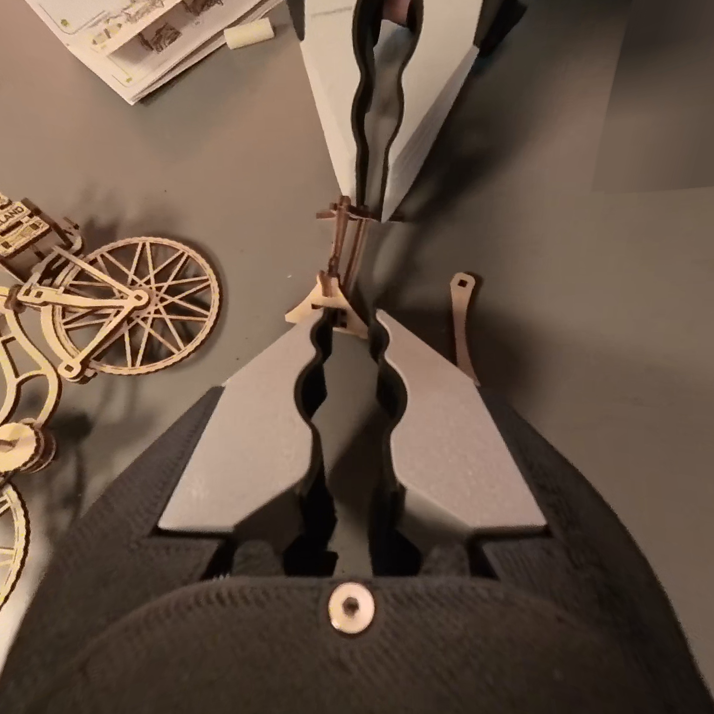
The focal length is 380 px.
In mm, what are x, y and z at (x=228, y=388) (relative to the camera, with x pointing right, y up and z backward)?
(-32, -8, -94)

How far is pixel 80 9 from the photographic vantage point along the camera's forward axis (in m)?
0.237

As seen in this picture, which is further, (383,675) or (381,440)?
(381,440)

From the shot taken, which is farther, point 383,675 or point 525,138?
point 525,138

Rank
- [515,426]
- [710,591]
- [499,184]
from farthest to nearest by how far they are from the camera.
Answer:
[499,184]
[710,591]
[515,426]

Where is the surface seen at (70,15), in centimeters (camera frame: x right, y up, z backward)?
(-18.3, 21.7, -23.6)

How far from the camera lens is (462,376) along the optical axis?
0.099 metres

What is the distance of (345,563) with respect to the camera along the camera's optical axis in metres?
0.132

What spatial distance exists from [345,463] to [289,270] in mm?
89

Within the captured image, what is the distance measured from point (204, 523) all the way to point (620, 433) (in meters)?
0.137

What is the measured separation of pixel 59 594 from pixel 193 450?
0.029 m

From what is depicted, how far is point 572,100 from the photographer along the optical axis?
178mm

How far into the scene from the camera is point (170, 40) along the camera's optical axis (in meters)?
0.218

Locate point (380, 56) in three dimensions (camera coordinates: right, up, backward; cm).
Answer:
(1.3, 16.4, -20.4)

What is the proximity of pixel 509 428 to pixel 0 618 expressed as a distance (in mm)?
195

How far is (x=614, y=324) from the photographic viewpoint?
0.473ft

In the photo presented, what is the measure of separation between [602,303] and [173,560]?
16.2 centimetres

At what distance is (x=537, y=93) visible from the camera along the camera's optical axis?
182 mm

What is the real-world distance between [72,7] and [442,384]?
0.336 m

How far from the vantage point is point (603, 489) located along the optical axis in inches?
5.04

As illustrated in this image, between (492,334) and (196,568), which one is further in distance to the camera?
(492,334)

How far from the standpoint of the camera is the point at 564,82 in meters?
0.181

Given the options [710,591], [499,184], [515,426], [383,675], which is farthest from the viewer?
[499,184]
